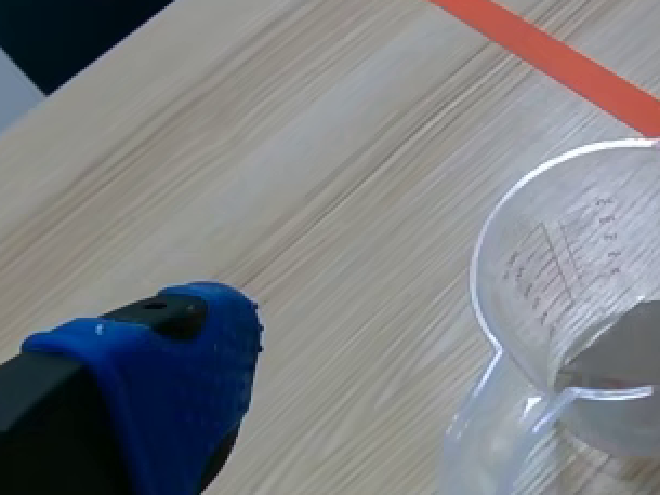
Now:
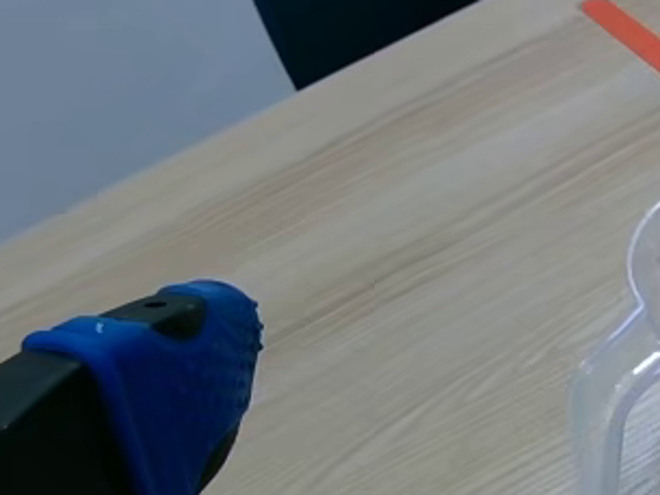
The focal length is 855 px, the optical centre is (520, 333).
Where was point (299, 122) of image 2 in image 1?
[49, 143]
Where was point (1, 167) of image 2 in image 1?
out of view
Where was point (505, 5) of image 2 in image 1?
out of view
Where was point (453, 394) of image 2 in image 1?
[305, 454]
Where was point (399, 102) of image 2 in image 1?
[164, 100]
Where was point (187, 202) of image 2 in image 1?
out of view
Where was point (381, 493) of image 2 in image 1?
out of view
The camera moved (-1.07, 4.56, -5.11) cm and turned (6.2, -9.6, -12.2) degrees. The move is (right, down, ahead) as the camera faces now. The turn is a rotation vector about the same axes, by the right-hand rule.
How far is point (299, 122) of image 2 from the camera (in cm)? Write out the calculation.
In image 1: (49, 143)
Lens distortion: small
With the camera's turn undone = (49, 143) rotated by (-6.2, 9.6, 12.2) degrees = (264, 175)
Shift in y = 175 - 122 = 53 px
Pixels from centre = 175 - 333 = -158 px
Depth = (focal length × move down - pixels from centre × move ahead) / shift = (855 × 4.56 - (-158) × (-5.11)) / 53 = (3898.8 - 807.38) / 53 = 3091.42 / 53 = 58.3 cm
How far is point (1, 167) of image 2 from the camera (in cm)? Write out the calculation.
In image 1: out of view, so can't triangulate
Depth by eye ≈ 95.6 cm
